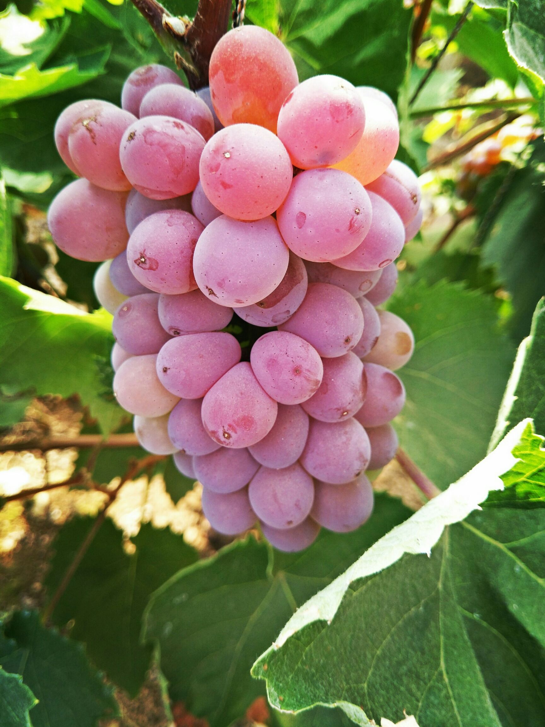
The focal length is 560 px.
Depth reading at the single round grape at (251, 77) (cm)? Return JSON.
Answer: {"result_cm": 12.6}
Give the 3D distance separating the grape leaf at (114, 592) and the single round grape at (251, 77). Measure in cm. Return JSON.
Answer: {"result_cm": 24.8}
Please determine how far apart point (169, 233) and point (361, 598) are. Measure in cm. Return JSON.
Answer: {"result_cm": 11.1}
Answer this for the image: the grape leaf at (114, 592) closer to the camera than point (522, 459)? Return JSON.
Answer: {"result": false}
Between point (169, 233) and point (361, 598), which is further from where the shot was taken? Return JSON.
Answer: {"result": "point (361, 598)"}
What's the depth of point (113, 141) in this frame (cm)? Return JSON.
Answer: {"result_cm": 13.6}
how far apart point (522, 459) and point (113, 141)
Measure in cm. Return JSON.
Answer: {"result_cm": 13.0}
